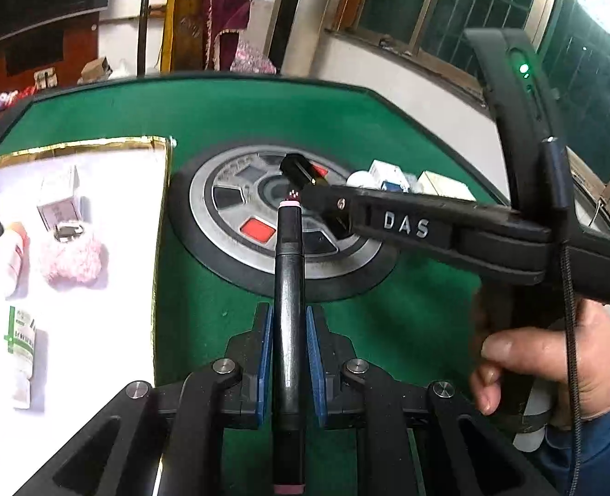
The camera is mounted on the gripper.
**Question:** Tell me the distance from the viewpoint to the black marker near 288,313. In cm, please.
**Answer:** 11.7 cm

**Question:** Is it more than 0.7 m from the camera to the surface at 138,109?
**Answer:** no

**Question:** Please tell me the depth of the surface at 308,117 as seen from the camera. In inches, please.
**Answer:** 16.9 in

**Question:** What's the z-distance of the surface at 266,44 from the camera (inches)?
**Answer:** 62.5 in

